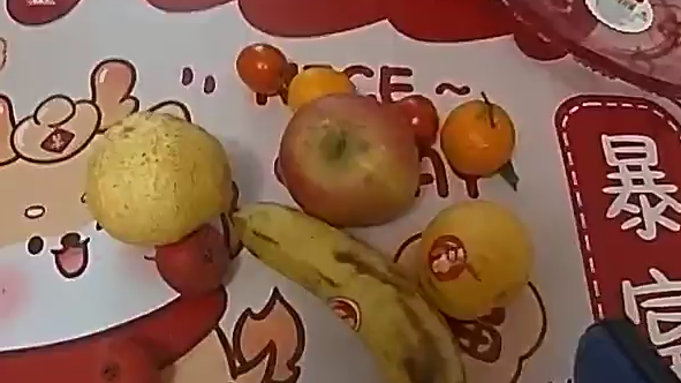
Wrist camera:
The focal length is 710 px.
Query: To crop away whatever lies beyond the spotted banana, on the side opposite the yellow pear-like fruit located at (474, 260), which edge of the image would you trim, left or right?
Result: left
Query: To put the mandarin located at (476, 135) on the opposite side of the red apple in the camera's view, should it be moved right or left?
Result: left
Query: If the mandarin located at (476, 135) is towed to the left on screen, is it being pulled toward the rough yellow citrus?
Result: yes
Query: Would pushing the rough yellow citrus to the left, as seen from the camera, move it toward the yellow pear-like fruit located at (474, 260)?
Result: no
